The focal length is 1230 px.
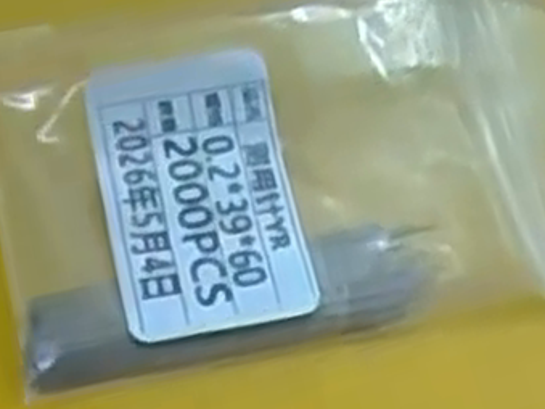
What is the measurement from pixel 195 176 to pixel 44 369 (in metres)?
0.026

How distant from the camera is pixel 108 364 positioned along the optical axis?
0.124 meters

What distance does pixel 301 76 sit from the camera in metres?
0.137

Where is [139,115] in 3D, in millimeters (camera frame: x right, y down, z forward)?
(-14, -10, 132)

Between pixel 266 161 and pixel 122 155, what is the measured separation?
0.016m

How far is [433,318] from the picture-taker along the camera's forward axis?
0.135m

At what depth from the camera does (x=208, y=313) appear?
0.414 feet

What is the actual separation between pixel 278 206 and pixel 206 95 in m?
0.014

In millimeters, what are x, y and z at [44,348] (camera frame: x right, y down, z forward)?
(-23, 15, 123)

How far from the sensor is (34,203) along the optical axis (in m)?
0.127

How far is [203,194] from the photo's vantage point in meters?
0.131

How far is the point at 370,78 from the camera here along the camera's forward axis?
0.450 feet

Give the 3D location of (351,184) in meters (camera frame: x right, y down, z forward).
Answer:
(0.009, -0.002, 0.136)

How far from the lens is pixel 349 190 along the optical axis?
0.446 feet

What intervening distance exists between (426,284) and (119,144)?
0.036 m

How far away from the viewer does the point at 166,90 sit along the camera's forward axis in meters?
0.133

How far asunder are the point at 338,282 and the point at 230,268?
0.011 metres
